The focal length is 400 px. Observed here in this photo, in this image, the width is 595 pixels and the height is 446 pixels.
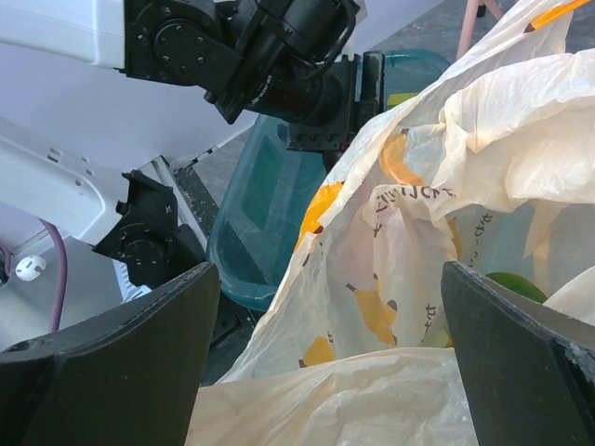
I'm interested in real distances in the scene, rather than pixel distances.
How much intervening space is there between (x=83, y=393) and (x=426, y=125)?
22.5 cm

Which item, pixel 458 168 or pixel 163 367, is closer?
pixel 163 367

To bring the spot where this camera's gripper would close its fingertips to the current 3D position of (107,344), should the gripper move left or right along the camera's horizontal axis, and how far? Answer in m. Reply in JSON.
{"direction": "left", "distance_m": 0.049}

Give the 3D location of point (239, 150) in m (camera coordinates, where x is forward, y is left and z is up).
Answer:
(0.665, 0.092, 0.119)

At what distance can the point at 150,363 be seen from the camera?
0.097 m

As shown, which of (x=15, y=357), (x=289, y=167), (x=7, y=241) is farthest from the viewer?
(x=7, y=241)

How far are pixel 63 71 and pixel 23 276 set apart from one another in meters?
0.309

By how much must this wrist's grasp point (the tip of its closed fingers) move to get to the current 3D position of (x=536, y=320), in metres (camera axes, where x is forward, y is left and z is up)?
(-0.064, -0.041, -0.004)

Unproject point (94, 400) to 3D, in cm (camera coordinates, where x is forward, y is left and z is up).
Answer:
(7.6, 3.7, -3.2)

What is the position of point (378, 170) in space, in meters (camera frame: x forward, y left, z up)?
(0.242, -0.050, 0.032)

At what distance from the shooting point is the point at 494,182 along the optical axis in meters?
0.223

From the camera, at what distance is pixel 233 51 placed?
28.6cm

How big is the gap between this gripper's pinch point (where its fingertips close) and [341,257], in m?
0.109

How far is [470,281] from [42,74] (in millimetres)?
662

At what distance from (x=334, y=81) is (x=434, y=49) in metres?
0.369

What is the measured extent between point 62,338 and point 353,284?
0.654 ft

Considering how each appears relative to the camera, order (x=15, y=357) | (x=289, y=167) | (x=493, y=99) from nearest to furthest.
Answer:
(x=15, y=357) → (x=493, y=99) → (x=289, y=167)

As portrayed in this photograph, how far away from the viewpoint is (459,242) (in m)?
0.328

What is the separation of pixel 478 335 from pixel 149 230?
34.1 centimetres

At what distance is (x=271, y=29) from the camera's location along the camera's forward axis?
286 mm

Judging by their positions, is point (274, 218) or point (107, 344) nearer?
point (107, 344)

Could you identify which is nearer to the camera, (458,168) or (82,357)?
(82,357)

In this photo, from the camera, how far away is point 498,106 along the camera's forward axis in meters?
0.212

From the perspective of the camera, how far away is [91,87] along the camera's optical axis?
2.055 ft

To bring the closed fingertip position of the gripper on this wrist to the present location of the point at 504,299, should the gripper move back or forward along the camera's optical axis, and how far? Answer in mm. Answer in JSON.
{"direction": "back", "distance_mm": 49}

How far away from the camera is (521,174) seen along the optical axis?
0.214 m

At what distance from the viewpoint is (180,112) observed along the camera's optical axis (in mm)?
712
